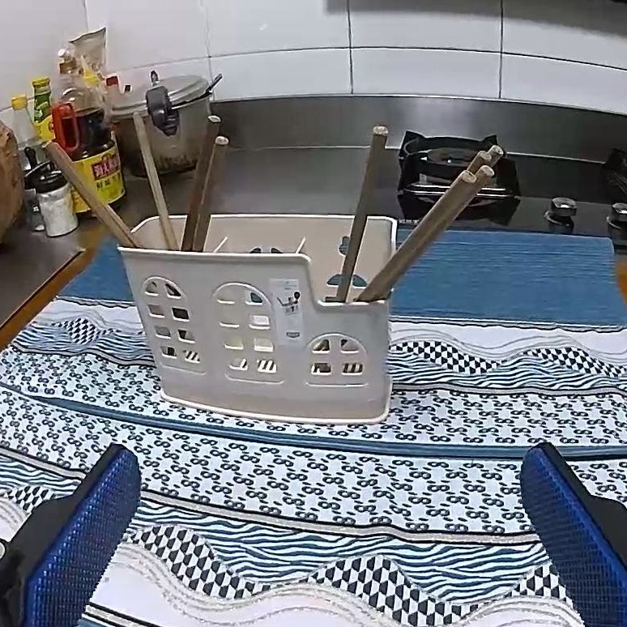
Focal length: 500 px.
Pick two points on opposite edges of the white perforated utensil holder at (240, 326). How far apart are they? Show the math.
Real size ≈ 15.6 cm
Opposite edges: (258, 215), (258, 417)
Size in pixels = 417 - 215 = 202 px
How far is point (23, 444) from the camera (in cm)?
36.6
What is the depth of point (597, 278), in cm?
51.0
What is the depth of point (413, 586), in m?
0.265
